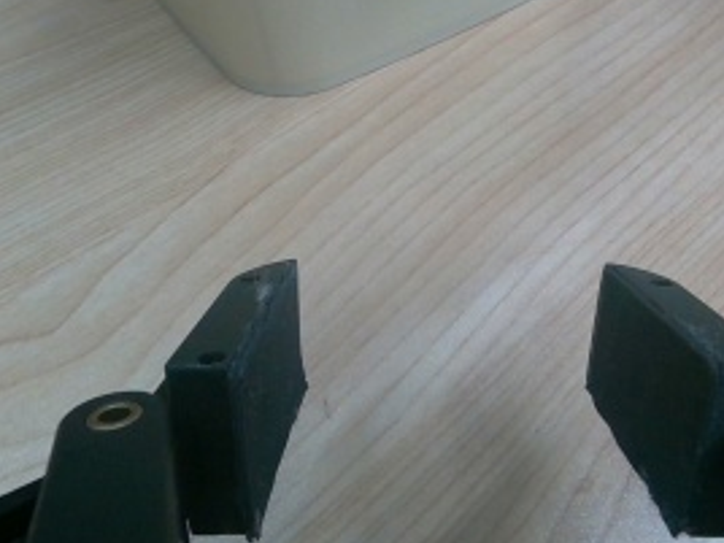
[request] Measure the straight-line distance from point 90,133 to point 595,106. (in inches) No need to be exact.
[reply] 6
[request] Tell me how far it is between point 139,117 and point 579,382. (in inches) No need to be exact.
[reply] 5
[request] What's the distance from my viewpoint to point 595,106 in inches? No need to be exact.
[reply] 7
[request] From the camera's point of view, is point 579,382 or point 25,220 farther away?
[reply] point 25,220
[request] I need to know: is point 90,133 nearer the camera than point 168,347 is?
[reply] no
